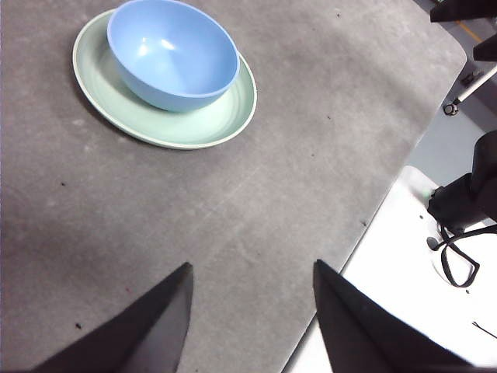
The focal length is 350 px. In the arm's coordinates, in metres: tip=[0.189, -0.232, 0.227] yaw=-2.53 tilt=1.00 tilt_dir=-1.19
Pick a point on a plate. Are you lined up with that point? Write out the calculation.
Plate: at (226, 116)
Where the gripper would land, going straight down: (170, 360)
Gap right in the picture ≈ 0.029 m
Gap up in the picture ≈ 0.262 m
Picture right, in the arm's axes = (cos(yaw), sin(yaw)) = (cos(-2.53), sin(-2.53)) = (-0.819, -0.574)
Picture up, in the arm's axes = (-sin(yaw), cos(yaw)) = (0.574, -0.819)
Move = gap right × picture right + gap up × picture up = 0.029 × (-0.819, -0.574) + 0.262 × (0.574, -0.819) = (0.127, -0.231) m
Goal = tip + move = (0.189, -0.232) + (0.127, -0.231) = (0.316, -0.463) m
Length of the move = √(0.127² + (-0.231)²) = 0.264 m
Lined up (within 0.02 m)? 0.264 ≥ 0.02, so no
